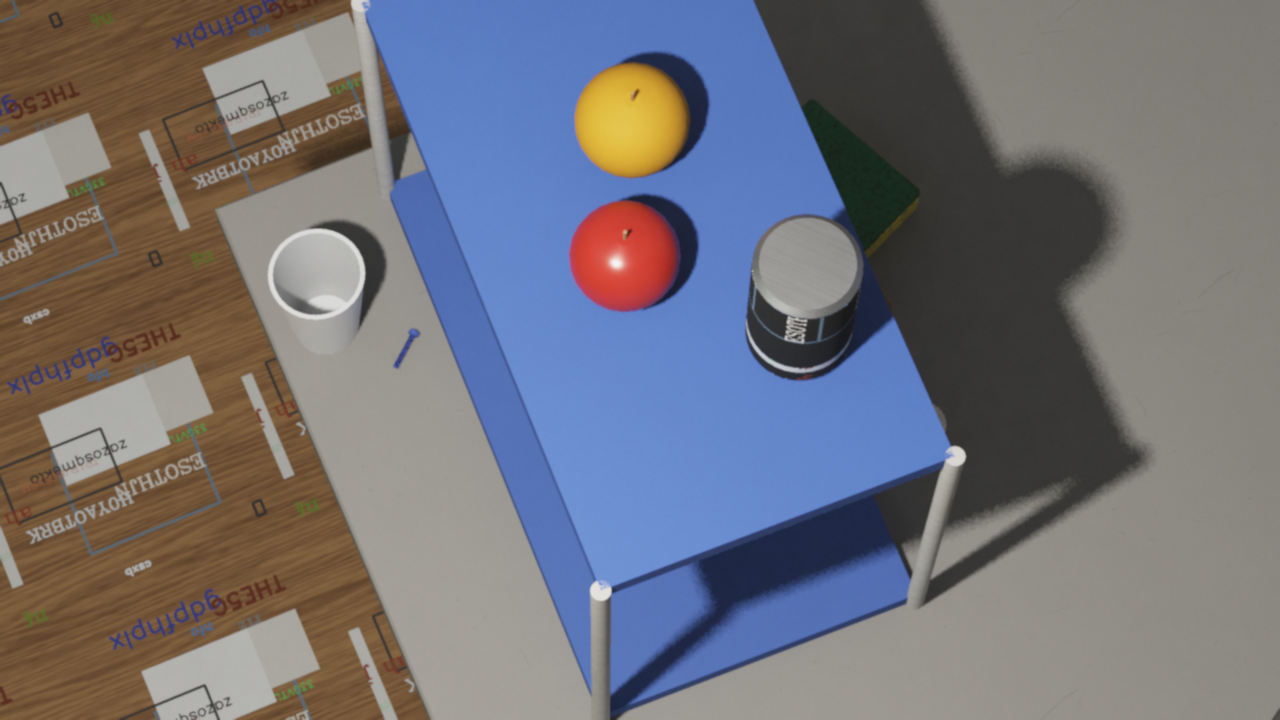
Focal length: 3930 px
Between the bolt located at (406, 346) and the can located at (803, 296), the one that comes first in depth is the can.
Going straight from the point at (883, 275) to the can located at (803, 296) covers 0.5 m.
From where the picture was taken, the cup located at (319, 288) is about 2.8 m away.
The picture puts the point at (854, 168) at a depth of 2.8 m.
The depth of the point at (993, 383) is 2.8 m.
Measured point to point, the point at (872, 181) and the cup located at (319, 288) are 0.4 m apart.
